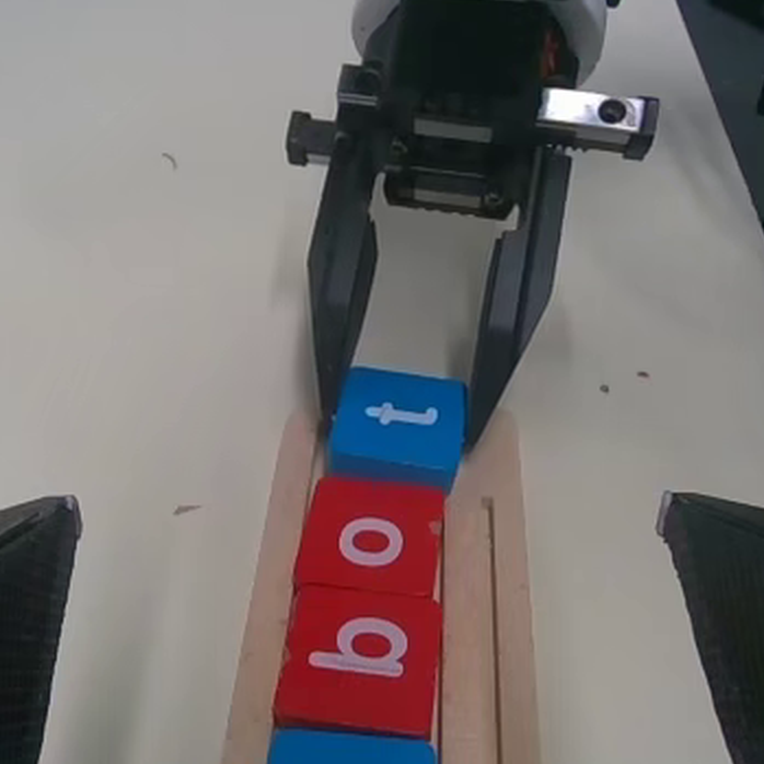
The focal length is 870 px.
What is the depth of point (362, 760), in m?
0.158
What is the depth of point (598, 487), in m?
0.212
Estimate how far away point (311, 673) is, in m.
0.171
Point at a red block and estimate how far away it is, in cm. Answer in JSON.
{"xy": [362, 649], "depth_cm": 17.4}
